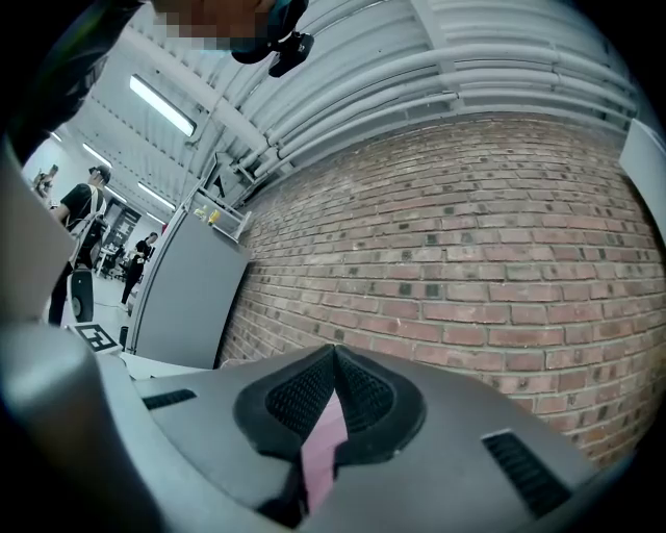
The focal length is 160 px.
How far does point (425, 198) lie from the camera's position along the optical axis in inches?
21.57

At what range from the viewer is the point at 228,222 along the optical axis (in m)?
1.455

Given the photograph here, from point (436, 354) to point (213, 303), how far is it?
3.645 feet

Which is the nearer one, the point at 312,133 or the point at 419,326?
the point at 419,326

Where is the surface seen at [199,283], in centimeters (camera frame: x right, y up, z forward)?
(-78.4, -11.0, 74.2)

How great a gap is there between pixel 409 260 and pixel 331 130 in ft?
3.995

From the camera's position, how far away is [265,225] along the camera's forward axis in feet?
4.211

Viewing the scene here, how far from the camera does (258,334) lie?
0.731 m

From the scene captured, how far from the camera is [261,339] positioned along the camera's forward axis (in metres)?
0.702

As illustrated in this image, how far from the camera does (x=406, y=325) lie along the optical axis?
40.8 centimetres

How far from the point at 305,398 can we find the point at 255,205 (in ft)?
7.201

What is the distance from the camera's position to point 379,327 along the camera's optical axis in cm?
44.7

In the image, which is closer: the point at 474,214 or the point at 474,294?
the point at 474,294

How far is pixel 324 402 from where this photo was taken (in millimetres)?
85

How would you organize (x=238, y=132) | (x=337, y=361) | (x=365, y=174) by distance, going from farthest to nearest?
1. (x=238, y=132)
2. (x=365, y=174)
3. (x=337, y=361)

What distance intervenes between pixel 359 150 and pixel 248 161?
4.236ft

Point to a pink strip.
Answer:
(323,438)

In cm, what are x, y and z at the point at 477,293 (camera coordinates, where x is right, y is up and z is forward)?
(38.3, -7.6, 33.5)
